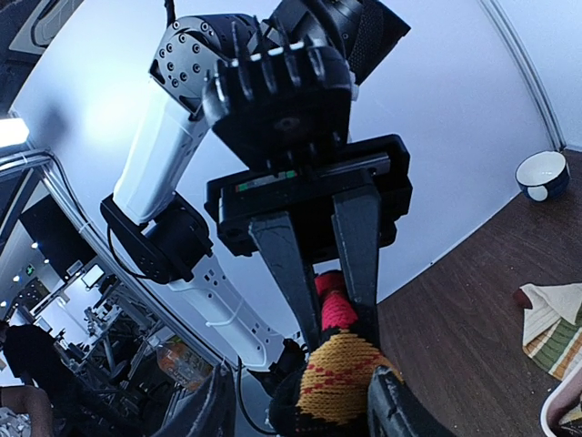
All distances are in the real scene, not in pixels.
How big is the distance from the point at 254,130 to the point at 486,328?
465 millimetres

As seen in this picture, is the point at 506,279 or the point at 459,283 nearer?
the point at 506,279

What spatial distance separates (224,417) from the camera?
8.1 centimetres

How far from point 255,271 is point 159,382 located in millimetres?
2886

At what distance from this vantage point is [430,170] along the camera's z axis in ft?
1.940

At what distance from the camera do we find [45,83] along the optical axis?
49.7 centimetres

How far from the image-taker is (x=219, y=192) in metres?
0.142

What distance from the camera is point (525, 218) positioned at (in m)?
0.478

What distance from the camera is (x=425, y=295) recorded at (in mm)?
533

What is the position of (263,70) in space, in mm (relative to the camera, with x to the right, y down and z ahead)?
(-7, -31, 60)

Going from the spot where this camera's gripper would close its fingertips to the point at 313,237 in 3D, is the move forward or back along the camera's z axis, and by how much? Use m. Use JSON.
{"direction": "forward", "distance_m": 0.055}

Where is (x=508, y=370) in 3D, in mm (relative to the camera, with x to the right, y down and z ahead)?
(278, 200, 302)

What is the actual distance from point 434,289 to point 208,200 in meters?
0.508

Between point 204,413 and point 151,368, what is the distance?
147.45 inches

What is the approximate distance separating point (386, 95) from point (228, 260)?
478 mm

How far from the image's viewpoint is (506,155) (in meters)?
0.572

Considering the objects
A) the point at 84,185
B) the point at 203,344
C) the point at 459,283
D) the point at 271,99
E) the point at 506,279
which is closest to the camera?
the point at 271,99

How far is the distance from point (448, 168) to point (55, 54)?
90.6 centimetres

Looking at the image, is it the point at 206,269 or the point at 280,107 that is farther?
the point at 206,269

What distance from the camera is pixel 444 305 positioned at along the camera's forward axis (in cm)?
48.0

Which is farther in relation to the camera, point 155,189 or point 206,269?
point 206,269

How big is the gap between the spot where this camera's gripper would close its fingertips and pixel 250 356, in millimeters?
369

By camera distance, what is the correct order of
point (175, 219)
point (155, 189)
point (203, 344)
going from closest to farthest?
point (155, 189) → point (175, 219) → point (203, 344)

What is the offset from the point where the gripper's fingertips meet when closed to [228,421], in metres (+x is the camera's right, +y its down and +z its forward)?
(-0.024, 0.013, -0.008)

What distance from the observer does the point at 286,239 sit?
12.4cm

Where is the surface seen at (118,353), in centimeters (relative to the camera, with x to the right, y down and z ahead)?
(-174.9, 135.4, 250.2)

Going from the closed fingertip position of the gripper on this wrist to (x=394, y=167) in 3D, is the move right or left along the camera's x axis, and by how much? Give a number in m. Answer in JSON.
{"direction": "right", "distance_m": 0.046}
